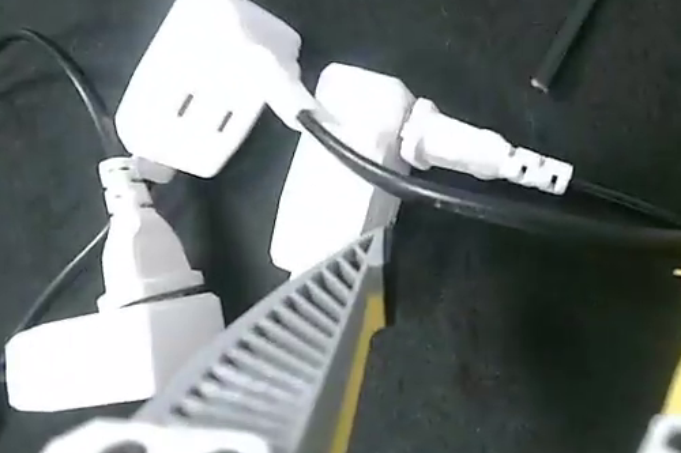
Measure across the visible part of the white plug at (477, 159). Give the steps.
True span ≈ 4.0 cm
Edge pixels: (403, 125), (553, 194)
Apparent span = √((553 − 403)² + (194 − 125)²) = 165 px
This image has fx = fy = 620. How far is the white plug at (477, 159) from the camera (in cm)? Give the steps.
Distance = focal length × true span / apparent span = 620 × 4.0 / 165 = 15.0 cm
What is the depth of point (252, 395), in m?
0.083
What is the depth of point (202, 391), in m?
0.083
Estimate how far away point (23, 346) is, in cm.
15.2
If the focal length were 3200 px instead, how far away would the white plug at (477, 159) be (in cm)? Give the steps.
Distance = focal length × true span / apparent span = 3200 × 4.0 / 165 = 77.6 cm
